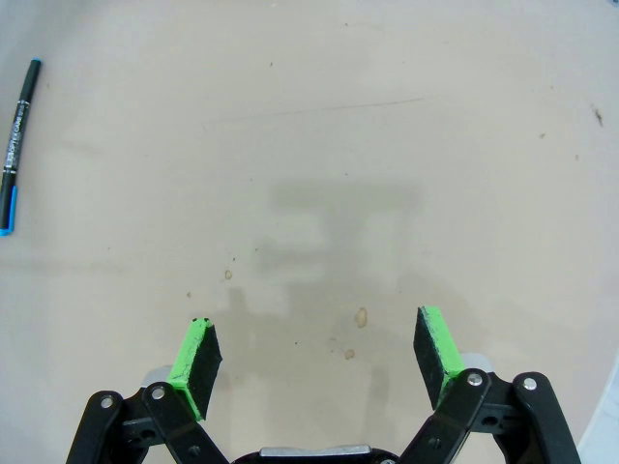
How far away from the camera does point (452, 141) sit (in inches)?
7.32

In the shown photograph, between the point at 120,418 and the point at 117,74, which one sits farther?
the point at 117,74

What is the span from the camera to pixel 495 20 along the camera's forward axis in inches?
7.17

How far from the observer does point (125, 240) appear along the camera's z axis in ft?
0.622

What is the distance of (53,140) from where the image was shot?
18.7 cm

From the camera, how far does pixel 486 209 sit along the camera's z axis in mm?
187

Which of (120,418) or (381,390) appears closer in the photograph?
(120,418)

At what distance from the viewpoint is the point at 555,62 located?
0.183 metres

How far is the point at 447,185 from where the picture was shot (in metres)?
0.187

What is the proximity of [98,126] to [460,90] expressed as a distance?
22.6cm

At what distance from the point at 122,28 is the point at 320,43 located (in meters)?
0.137

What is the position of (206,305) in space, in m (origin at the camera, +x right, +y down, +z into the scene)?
(-0.059, 0.037, 0.191)

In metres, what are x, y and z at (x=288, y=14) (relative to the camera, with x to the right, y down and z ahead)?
(-0.013, -0.138, 0.184)

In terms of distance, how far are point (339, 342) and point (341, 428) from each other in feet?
0.191

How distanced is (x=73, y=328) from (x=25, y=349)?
6.2cm

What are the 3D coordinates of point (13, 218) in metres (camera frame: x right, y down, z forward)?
(-0.214, -0.015, 0.188)

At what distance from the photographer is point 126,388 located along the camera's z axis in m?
0.193

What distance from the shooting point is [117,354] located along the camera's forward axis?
7.58 inches

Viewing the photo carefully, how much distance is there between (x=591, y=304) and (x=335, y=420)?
196 mm

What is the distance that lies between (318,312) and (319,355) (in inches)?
0.99
